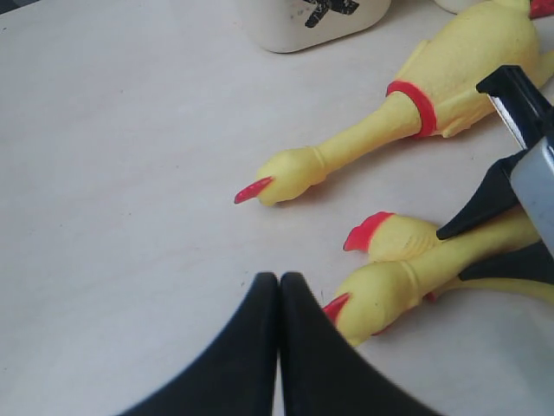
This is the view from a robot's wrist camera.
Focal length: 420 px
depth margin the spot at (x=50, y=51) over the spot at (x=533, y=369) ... 23.1 centimetres
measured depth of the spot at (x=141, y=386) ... 31.5 centimetres
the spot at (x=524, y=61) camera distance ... 33.3 centimetres
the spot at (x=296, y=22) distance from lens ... 40.8 centimetres
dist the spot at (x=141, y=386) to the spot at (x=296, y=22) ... 33.7 centimetres
